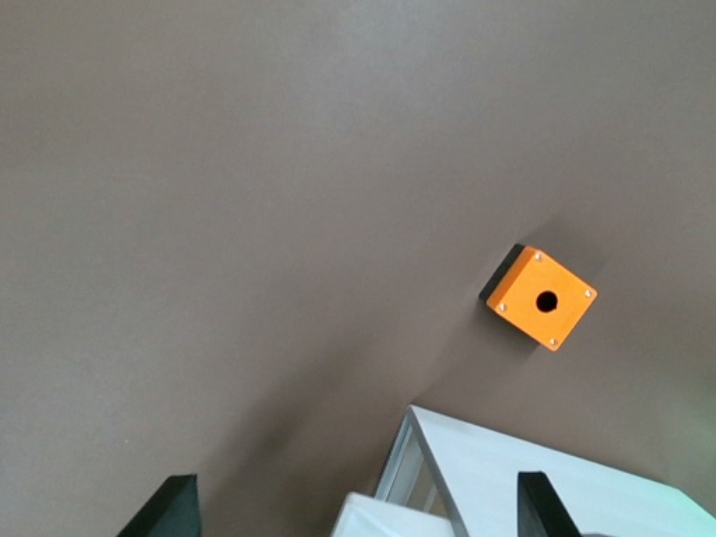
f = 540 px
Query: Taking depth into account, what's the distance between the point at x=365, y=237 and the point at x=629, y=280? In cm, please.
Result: Approximately 29.1 centimeters
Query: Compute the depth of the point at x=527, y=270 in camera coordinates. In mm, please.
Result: Approximately 501 millimeters
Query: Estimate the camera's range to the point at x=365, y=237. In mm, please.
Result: Approximately 551 millimeters
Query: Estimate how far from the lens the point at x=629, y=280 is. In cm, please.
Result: Approximately 56.8 centimeters
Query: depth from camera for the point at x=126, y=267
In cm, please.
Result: Approximately 54.9 centimeters
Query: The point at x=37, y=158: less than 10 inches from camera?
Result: No
